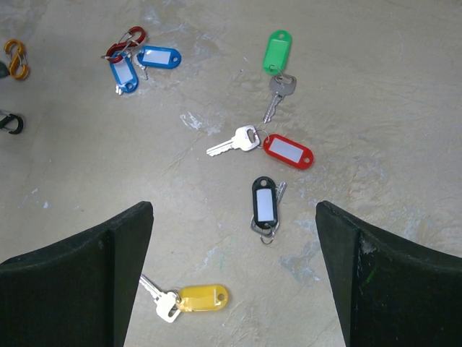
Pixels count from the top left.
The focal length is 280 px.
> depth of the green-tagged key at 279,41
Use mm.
Its depth is about 283 mm.
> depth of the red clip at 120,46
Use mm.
Its depth is about 307 mm.
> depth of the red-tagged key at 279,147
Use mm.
Its depth is about 265 mm.
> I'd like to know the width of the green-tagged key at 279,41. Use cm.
I'd put it at 2.2 cm.
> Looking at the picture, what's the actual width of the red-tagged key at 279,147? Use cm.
Somewhere near 2.1 cm.
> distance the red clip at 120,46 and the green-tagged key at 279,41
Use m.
That's roughly 0.172 m.
